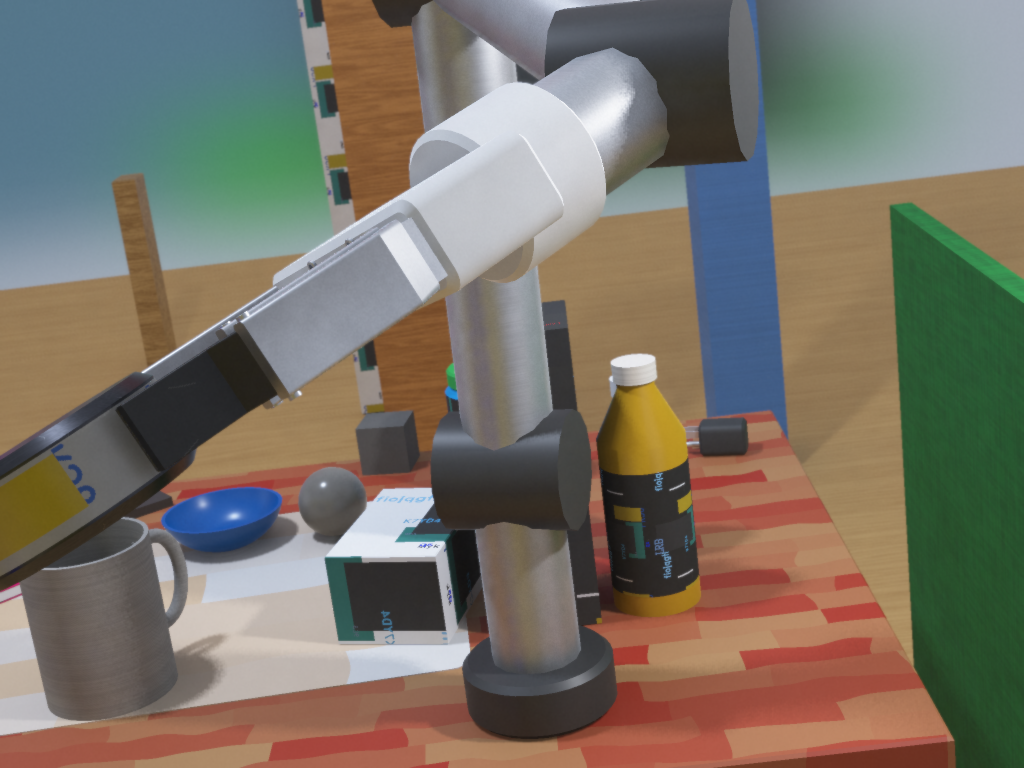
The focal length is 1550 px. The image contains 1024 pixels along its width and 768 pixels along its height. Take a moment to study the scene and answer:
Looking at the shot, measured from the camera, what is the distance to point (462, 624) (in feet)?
3.589

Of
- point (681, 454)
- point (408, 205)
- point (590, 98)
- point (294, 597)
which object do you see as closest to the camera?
point (408, 205)

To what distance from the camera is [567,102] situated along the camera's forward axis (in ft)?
2.018

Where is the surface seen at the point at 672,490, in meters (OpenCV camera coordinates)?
(0.108, 0.072, 1.047)

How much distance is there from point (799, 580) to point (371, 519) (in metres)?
0.309

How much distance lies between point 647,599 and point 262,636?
0.915 feet

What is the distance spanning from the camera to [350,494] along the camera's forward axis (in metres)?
1.262

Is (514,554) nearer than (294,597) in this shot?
Yes

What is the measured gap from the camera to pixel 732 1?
0.637 metres

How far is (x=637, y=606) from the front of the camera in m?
1.072

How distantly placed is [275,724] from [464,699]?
0.121 metres

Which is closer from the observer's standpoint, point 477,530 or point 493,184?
point 493,184

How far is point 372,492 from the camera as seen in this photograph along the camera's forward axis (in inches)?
54.26

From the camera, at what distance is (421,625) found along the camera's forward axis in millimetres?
1066

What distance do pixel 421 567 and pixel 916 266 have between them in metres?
0.553

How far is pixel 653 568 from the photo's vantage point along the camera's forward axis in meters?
1.059

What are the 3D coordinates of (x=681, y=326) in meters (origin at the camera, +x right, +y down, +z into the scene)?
(0.457, -0.155, 4.182)
